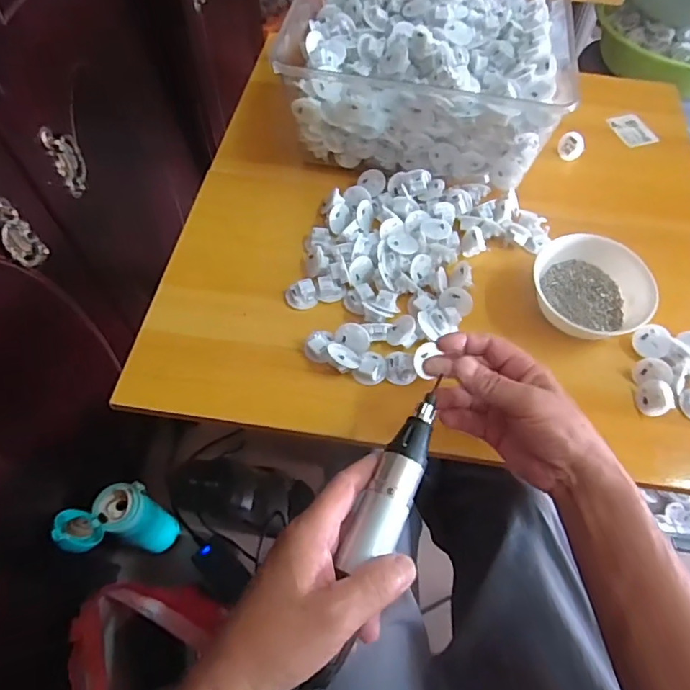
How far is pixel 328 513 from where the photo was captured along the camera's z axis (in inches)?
13.45

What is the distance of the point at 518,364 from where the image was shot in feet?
1.357

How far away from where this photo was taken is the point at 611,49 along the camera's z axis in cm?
96.7

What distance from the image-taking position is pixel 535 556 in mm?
503

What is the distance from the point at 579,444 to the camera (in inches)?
14.43

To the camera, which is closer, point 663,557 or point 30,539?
point 663,557

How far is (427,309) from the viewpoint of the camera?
51.9 centimetres

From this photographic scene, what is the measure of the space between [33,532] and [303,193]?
52.8 cm

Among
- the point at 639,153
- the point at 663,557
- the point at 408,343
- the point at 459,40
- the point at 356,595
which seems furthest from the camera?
the point at 639,153

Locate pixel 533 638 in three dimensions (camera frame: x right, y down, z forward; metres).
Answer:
(0.163, 0.250, 0.465)

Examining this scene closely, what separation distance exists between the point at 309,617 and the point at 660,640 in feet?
0.725

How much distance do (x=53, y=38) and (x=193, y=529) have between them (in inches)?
27.78

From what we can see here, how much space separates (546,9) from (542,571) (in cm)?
61.7

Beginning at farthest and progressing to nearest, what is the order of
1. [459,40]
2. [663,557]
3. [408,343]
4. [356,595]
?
1. [459,40]
2. [408,343]
3. [663,557]
4. [356,595]

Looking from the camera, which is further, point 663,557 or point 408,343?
point 408,343

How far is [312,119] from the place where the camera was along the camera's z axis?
544 millimetres

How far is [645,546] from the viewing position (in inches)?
13.71

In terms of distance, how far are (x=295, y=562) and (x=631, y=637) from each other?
22.2cm

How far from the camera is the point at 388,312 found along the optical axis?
50.7 cm

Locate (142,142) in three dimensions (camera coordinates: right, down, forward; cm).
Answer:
(-27.7, -28.1, 72.8)

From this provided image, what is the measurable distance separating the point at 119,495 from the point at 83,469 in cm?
8.7

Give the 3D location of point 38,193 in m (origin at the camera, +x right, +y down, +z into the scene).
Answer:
(-0.313, -0.158, 0.550)
